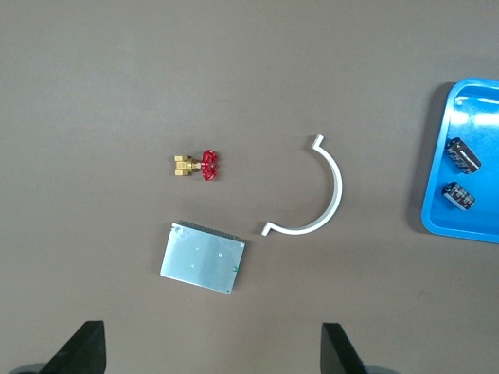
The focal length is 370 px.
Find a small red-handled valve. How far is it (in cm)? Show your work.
Position in the image: (187, 164)
Opposite edges: (175, 165), (217, 165)
Size in pixels = 217 − 175 = 42 px
Physical size ≈ 7.3 cm
Distance = focal length × physical size ÷ size in pixels = 370 × 7.3 ÷ 42 = 64.3 cm
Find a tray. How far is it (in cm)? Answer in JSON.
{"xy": [490, 114], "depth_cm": 62.4}
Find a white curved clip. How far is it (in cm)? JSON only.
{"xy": [337, 194], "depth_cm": 63.4}
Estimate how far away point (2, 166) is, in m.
0.658
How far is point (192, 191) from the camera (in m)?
0.659
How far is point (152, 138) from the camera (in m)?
0.644
